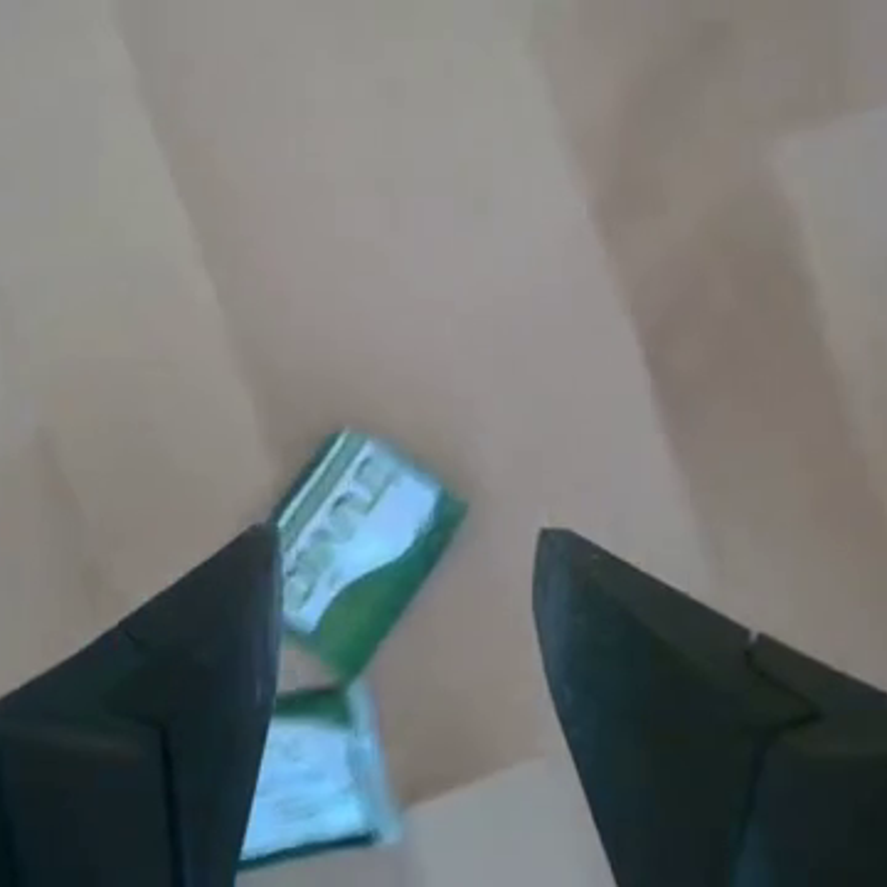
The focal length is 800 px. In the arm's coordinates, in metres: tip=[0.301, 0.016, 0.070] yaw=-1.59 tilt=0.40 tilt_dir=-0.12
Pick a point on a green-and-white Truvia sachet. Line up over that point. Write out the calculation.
Green-and-white Truvia sachet: pixel (370, 516)
Spot straight below the gripper: (365, 534)
Error right in the picture ~ 0.002 m
Error up in the picture ~ 0.004 m
Picture right, in the arm's axes = (cos(yaw), sin(yaw)) = (cos(-1.59), sin(-1.59)) = (-0.019, -1.000)
Picture up, in the arm's axes = (-sin(yaw), cos(yaw)) = (1.000, -0.019)
Move = error right * picture right + error up * picture up = 0.002 * (-0.019, -1.000) + 0.004 * (1.000, -0.019) = (0.004, -0.002) m
Goal = tip + move = (0.301, 0.016) + (0.004, -0.002) = (0.305, 0.014) m
Length of the move = sqrt(0.004**2 + (-0.002)**2) = 0.004 m
Lined up to begin with (within 0.02 m)? 0.004 < 0.02, so yes
